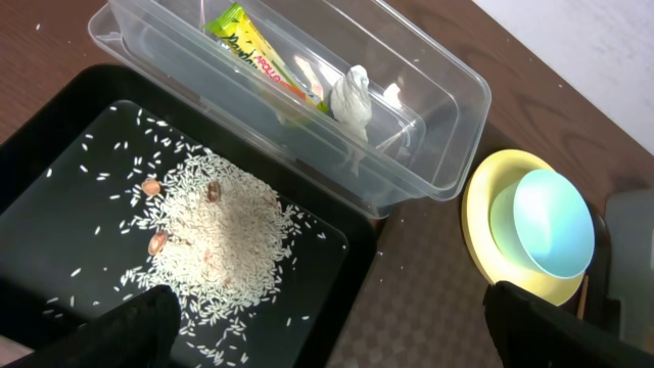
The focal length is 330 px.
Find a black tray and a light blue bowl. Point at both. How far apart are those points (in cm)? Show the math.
Black tray: at (48, 246), depth ≈ 24.7 cm
Light blue bowl: at (542, 223), depth ≈ 40.6 cm
Gap across the image ≈ 47.4 cm
Depth gap = 40.6 − 24.7 = 15.9 cm
Straight-line distance = √(gap across the image² + depth gap²) = √(47.4² + 15.9²) = 50.0 cm
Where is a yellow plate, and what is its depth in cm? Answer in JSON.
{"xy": [507, 164], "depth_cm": 42.6}
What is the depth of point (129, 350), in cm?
7.4
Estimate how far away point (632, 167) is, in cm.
54.5
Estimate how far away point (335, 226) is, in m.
0.329
